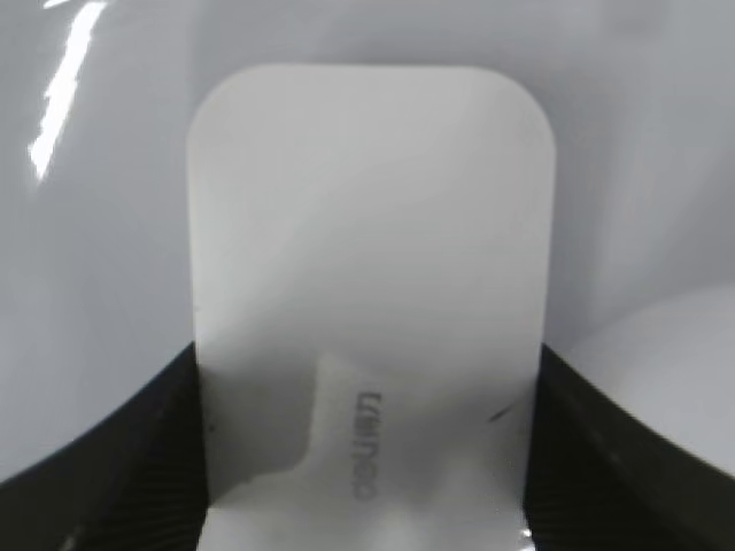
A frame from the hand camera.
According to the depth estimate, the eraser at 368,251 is 9.4 cm from the camera.
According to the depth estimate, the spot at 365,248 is 9.4 cm from the camera.
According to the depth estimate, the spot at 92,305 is 14.2 cm from the camera.
